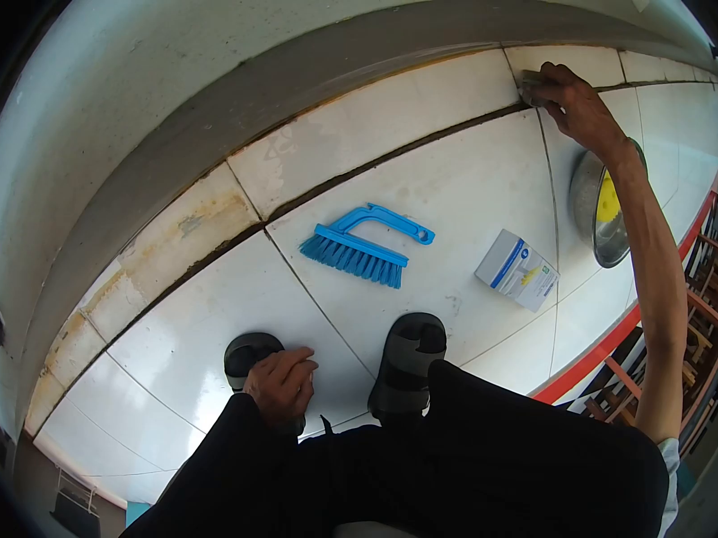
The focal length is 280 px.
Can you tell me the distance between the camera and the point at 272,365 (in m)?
0.324

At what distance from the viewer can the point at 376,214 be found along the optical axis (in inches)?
12.27

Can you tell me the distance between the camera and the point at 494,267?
382 millimetres

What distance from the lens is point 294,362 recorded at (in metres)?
0.322

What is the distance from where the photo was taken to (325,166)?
0.305m

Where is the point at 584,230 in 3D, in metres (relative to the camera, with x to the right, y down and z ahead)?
(0.355, -0.065, 0.327)

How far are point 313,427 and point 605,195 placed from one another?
677 millimetres

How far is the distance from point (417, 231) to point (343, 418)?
388 millimetres

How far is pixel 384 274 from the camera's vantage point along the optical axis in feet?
1.080

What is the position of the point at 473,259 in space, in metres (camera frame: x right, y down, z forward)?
(0.164, -0.015, 0.376)

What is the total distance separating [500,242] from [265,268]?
32.8 centimetres

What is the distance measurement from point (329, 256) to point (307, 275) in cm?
5.0

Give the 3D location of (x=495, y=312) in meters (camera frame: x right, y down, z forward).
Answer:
(0.236, 0.075, 0.436)

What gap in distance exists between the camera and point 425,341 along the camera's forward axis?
0.389 meters

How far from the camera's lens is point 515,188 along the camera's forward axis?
0.335m

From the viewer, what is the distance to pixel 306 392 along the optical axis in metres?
0.341

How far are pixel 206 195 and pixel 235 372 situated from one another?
0.248m

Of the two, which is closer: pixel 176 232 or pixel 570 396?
pixel 176 232

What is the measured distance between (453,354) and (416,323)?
0.132 metres
